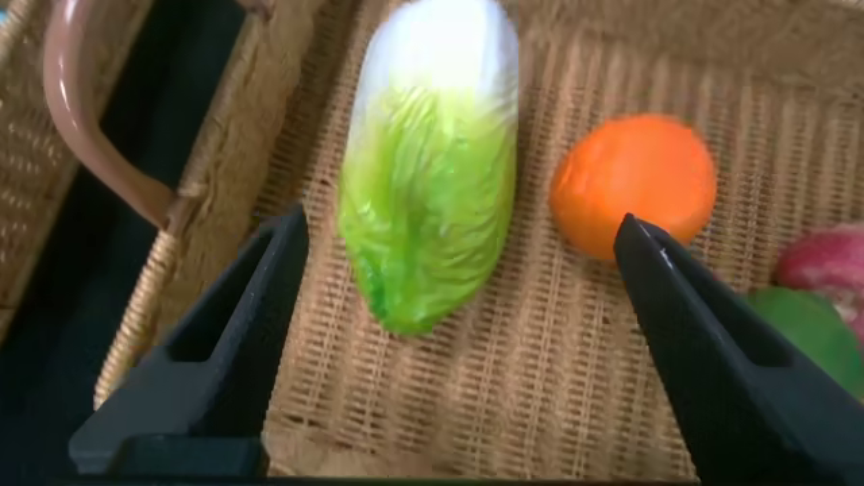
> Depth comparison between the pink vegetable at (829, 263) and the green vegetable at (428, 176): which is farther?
the pink vegetable
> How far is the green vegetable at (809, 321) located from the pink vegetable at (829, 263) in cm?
4.9 cm
